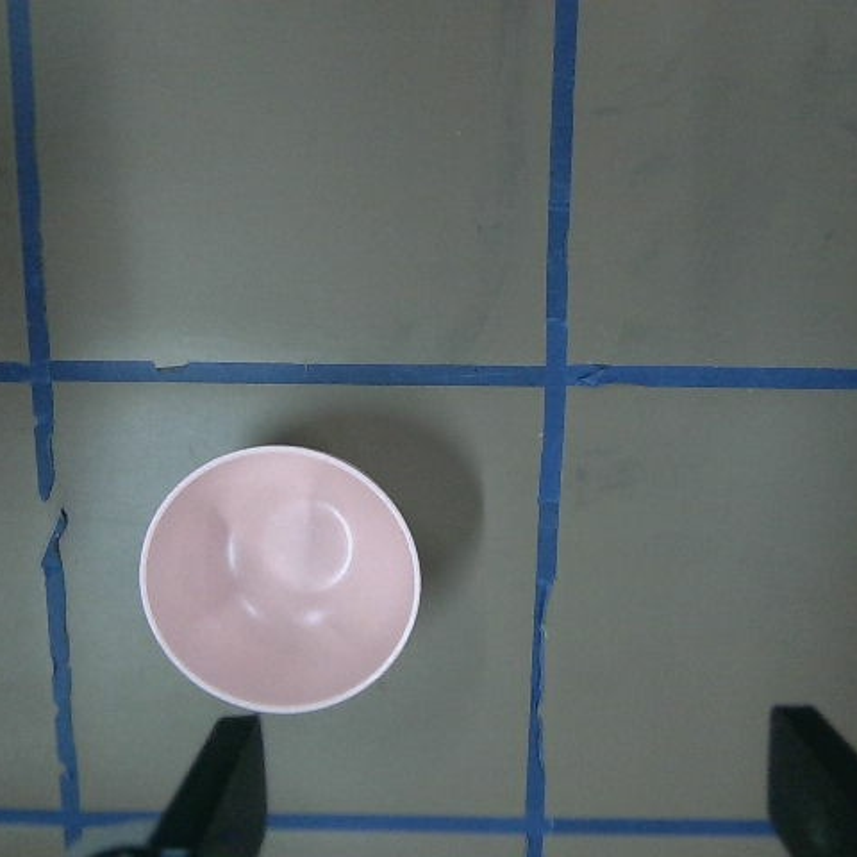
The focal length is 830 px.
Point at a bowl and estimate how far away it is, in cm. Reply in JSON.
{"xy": [281, 584], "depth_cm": 40.7}
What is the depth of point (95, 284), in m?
0.386
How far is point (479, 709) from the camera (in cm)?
42.4
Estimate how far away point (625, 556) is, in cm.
40.7
